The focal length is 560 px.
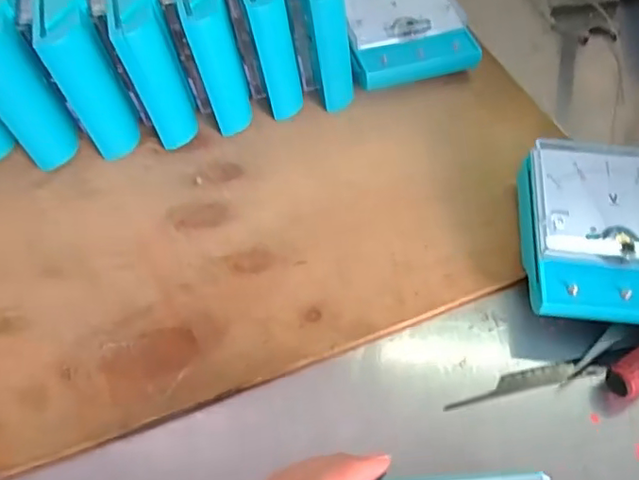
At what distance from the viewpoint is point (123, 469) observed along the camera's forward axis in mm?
297

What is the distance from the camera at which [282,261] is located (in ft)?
1.192

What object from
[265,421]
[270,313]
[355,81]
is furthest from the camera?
[355,81]

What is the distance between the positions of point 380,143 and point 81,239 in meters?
0.211

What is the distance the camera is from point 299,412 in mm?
306

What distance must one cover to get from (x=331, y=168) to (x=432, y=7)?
17.7 cm

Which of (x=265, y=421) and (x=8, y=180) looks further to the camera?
(x=8, y=180)

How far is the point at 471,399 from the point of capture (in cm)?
31.3

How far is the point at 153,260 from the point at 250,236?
2.41 inches

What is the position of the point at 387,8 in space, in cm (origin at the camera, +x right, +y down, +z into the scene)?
(5.7, -19.3, 46.2)

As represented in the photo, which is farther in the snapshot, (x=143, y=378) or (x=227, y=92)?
(x=227, y=92)

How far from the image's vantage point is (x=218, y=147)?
42.4 centimetres

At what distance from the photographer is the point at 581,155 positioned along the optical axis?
0.349 metres

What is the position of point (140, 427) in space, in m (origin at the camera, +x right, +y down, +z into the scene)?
(-0.092, 0.097, 0.307)

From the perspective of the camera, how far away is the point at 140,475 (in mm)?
295

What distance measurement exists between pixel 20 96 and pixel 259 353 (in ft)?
0.726

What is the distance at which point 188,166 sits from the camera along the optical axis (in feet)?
1.360

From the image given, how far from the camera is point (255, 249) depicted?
0.370 metres

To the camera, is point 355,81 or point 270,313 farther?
point 355,81

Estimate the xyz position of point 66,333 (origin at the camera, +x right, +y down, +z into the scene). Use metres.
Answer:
(-0.142, 0.052, 0.335)

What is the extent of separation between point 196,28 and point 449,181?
0.636 ft

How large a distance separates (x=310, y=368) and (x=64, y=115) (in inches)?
9.46

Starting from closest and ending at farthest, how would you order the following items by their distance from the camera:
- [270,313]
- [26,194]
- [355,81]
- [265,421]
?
[265,421] < [270,313] < [26,194] < [355,81]
